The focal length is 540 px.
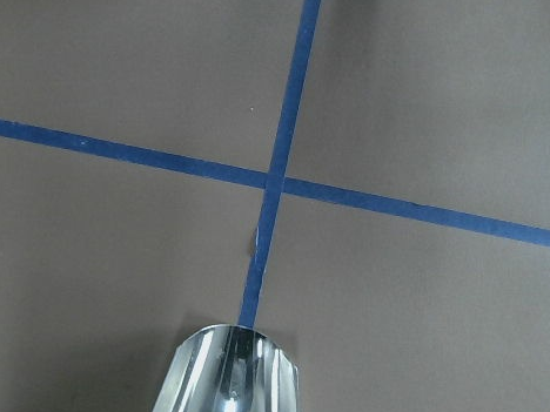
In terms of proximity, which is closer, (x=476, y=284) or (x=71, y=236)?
(x=71, y=236)

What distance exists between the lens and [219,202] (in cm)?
33.0

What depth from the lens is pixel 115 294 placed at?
0.32m

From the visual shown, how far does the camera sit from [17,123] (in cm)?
32.1

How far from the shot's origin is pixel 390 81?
0.34 metres

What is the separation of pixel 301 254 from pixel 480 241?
11.1 cm

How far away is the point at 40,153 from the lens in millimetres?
321

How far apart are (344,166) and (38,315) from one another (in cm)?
20.7

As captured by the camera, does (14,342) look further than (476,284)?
No

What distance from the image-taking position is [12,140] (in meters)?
0.32

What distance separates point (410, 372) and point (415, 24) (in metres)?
0.21

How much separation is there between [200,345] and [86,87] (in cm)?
17.0

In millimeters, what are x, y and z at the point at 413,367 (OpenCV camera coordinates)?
(84, 99, 336)

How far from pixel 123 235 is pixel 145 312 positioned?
49 millimetres

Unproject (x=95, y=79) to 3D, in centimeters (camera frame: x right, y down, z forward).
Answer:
(-10.9, -7.7, 32.6)

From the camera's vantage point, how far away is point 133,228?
325 millimetres

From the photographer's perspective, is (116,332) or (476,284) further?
(476,284)

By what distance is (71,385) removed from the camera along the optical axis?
0.32 m

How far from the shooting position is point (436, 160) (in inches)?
13.49

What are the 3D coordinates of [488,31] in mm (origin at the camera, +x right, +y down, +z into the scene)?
(132, -109, 349)

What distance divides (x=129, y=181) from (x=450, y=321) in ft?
0.70
